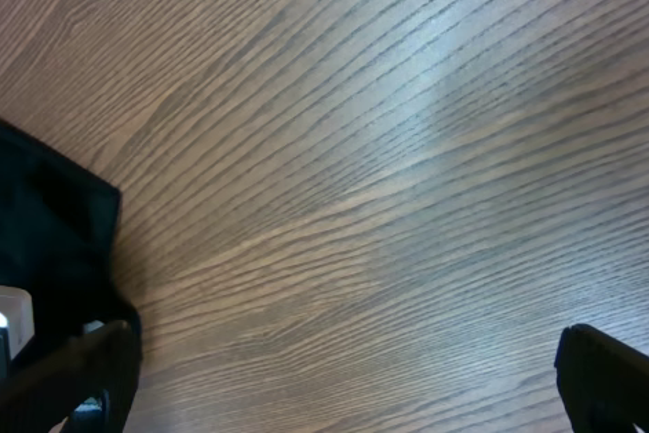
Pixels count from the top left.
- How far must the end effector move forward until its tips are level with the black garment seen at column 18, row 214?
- 0.271 metres.
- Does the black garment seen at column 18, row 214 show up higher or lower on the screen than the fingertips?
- Higher.
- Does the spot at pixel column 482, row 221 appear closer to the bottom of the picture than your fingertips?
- No.
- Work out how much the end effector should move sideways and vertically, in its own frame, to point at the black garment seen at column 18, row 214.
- 0.293 metres left / 0.117 metres down.
